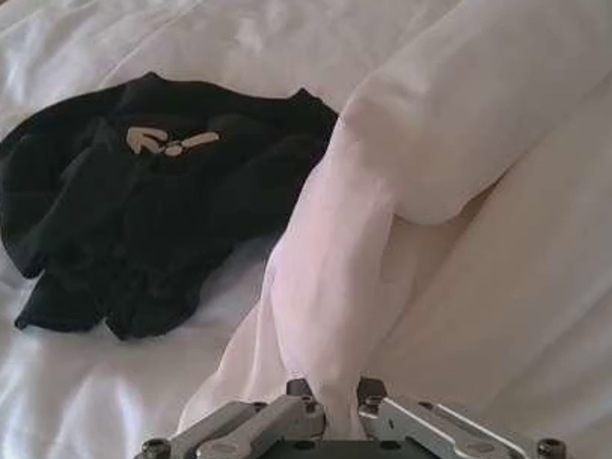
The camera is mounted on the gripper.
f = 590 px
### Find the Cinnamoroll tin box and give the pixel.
I'd need a view that shows the Cinnamoroll tin box, and this one doesn't.

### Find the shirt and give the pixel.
column 153, row 199

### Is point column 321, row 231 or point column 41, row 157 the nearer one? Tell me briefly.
I'd say point column 321, row 231.

